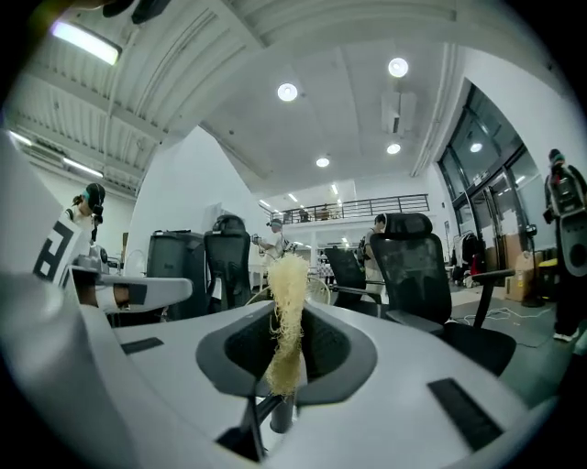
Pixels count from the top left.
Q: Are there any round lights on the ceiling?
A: Yes, several round lights are lit on the ceiling.
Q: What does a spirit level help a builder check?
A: A spirit level shows whether a surface is perfectly horizontal or vertical.
Q: camera to pixel (381, 166) distance pls
Give it in feet.
A: 13.3 ft
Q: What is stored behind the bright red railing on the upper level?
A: The railing on the upper level is black, not bright red.
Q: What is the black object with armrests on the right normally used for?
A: Sitting at a desk
Q: How much distance separates the camera from the point at (285, 303) in feet?
A: 0.3 ft
